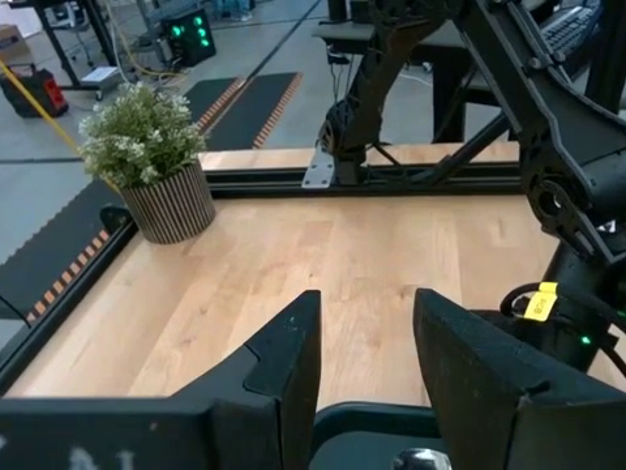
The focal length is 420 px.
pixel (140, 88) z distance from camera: 61cm
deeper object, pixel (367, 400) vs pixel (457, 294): Pixel (457, 294)
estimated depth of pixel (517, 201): 64cm
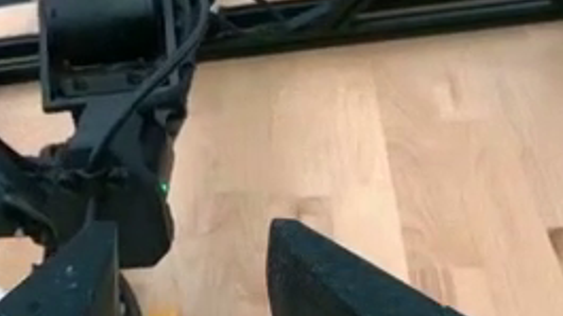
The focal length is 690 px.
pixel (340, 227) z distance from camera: 53cm
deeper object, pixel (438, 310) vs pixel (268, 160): Pixel (268, 160)
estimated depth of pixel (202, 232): 54cm
